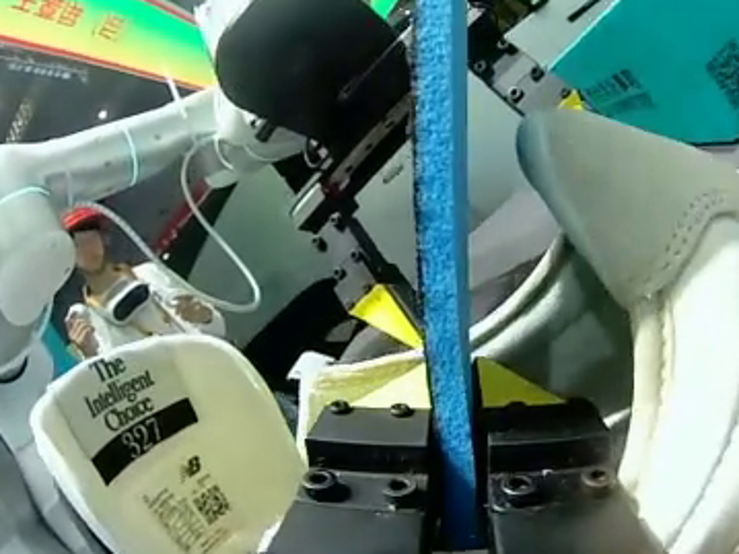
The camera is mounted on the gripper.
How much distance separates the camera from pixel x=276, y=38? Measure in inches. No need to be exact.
6 in

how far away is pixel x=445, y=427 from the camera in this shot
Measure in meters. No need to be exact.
0.08 m

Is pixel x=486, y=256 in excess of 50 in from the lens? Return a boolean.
False

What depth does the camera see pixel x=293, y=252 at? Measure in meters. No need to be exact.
2.74 m

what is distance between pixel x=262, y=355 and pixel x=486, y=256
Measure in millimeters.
2337 mm

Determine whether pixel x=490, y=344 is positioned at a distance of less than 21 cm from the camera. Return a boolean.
True

